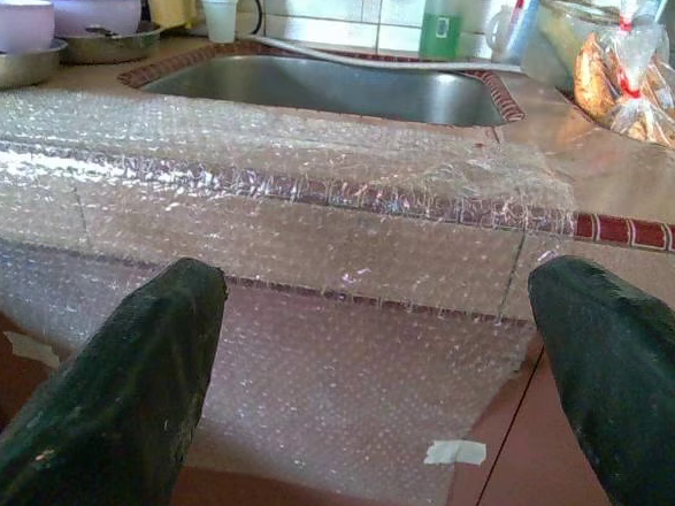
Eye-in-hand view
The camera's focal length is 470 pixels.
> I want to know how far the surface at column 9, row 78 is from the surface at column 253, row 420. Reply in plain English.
Straight line: 38.7 cm.
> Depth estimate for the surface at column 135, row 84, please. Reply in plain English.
About 49.8 cm from the camera.
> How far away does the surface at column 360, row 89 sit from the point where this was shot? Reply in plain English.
The surface at column 360, row 89 sits about 70.7 cm away.
